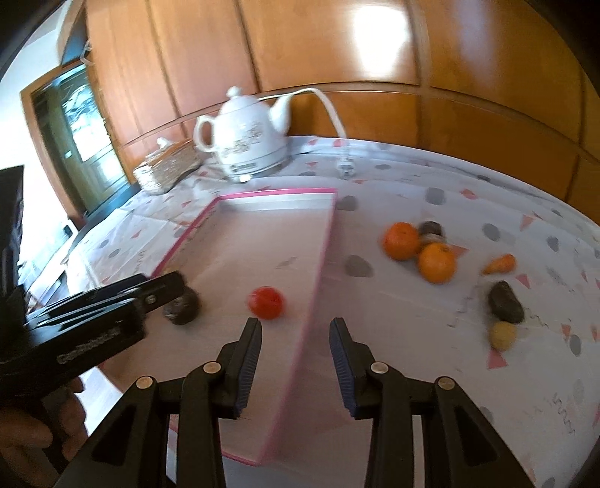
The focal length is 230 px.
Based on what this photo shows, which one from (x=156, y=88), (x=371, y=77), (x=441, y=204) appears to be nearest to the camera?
(x=441, y=204)

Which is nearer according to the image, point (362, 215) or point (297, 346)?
point (297, 346)

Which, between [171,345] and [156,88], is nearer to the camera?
[171,345]

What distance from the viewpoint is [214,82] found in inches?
18.81

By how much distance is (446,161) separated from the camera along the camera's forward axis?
0.346 meters

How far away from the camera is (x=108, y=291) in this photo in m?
0.132

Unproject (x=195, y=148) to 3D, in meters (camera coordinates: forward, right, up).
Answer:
(0.566, -0.287, 0.327)

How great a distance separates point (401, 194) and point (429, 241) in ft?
0.412

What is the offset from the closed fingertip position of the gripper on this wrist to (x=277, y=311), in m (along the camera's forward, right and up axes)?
(0.059, -0.016, -0.005)

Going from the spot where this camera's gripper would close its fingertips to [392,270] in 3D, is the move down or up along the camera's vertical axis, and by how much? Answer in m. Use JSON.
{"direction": "up", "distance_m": 0.028}

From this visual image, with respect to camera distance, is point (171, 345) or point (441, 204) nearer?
point (171, 345)

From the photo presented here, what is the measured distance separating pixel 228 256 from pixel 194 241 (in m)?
0.067

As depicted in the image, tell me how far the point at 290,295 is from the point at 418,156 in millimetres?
374

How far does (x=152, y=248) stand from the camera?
333 mm

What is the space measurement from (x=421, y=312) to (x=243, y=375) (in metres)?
0.166

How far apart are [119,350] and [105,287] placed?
93 mm

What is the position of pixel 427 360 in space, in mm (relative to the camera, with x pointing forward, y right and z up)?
(148, 104, -77)

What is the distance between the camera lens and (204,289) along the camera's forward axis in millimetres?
237

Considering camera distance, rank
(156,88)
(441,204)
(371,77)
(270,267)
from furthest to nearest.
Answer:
(156,88), (371,77), (441,204), (270,267)

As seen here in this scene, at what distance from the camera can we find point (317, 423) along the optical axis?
131mm

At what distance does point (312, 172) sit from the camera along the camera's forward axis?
1.315 ft

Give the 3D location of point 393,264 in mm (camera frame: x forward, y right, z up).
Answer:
(221, 100, -2)

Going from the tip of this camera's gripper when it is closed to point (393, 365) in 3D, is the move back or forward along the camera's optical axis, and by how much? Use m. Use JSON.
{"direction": "forward", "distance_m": 0.023}

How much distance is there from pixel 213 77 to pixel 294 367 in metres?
0.708

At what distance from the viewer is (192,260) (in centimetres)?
27.9

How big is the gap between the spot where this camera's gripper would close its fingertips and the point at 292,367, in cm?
5.1

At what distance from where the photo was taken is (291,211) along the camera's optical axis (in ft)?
1.029
